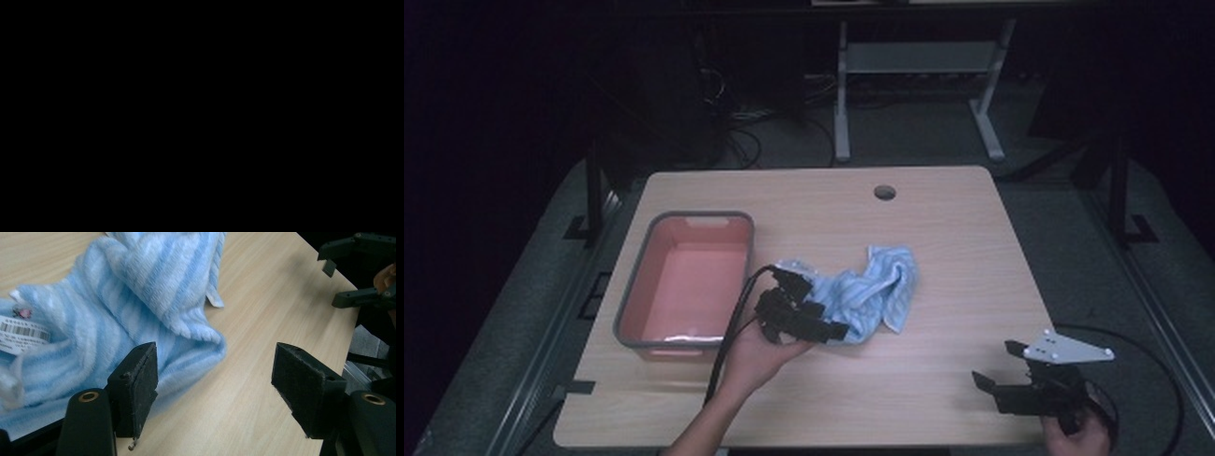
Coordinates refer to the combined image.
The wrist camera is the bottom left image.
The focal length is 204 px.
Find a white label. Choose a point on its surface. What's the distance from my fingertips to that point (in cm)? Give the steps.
Where the fingertips would meet: pixel (215, 357), depth ~ 11.4 cm
White label: pixel (21, 331), depth ~ 13.2 cm
Forward = object depth - fingertip depth = 13.2 - 11.4 = 1.8 cm
Right of the fingertips ~ -12.6 cm
Down from the fingertips ~ -1.6 cm
Total distance = sqrt(forward**2 + right**2 + down**2) = sqrt(1.8**2 + (-12.6)**2 + (-1.6)**2) = 12.8 cm
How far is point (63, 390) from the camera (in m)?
0.13
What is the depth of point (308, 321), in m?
0.28
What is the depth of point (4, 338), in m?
0.13
